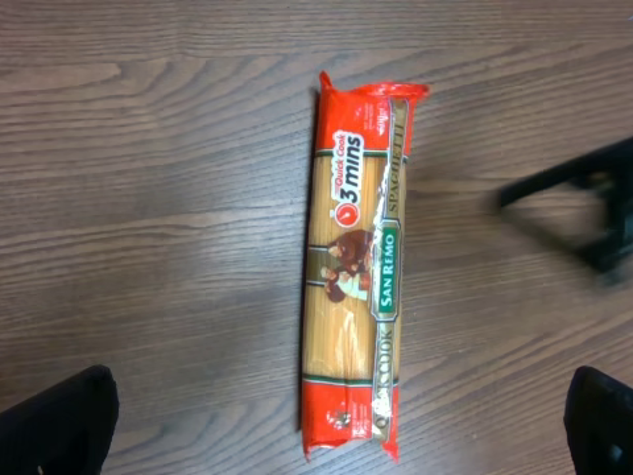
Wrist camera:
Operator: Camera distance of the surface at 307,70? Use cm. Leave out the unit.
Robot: 36.7
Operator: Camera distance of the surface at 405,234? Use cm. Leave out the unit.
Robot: 38.5
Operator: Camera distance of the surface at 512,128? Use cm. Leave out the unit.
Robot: 40.7
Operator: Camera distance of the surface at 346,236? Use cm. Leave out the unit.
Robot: 33.6
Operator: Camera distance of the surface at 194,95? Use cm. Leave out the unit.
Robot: 34.8
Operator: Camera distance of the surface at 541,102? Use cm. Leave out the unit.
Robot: 41.4
